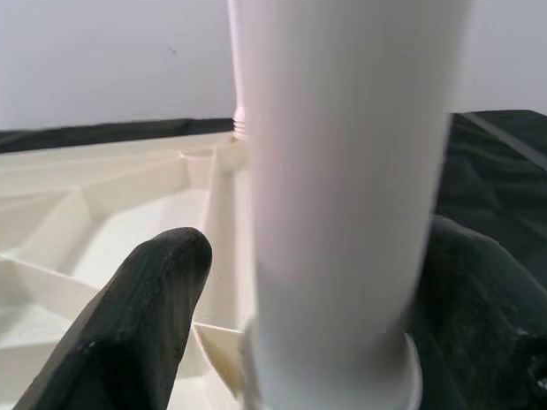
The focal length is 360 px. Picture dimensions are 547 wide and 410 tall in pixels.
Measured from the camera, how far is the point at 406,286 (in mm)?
73

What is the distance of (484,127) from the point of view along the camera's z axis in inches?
17.20

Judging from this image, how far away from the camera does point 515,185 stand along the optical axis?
0.945 feet

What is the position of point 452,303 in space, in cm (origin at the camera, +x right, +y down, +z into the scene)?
(3.5, 1.9, 6.9)

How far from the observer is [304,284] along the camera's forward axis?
0.068 m

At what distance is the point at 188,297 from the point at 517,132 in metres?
0.460

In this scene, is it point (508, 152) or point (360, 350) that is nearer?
point (360, 350)

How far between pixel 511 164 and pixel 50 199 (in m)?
0.397

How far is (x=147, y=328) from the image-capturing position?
0.196 ft

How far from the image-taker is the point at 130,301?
2.43 inches

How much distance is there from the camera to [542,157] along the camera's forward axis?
338mm

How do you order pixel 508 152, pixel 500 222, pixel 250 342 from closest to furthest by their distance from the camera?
1. pixel 250 342
2. pixel 500 222
3. pixel 508 152

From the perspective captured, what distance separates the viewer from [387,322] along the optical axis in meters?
0.073

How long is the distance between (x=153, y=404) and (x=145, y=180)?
0.273m

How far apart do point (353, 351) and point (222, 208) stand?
0.630 feet

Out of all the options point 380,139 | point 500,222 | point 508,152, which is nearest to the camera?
point 380,139

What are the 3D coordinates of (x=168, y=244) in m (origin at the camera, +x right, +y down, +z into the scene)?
(-0.024, 0.009, 0.080)

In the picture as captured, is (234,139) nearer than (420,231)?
No

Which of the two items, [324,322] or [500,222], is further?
[500,222]

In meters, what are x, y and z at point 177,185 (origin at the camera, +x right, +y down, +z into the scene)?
(-0.088, -0.018, 0.325)

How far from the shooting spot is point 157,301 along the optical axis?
65 millimetres

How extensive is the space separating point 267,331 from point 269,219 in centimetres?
2.8

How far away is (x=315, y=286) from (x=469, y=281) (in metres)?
0.028
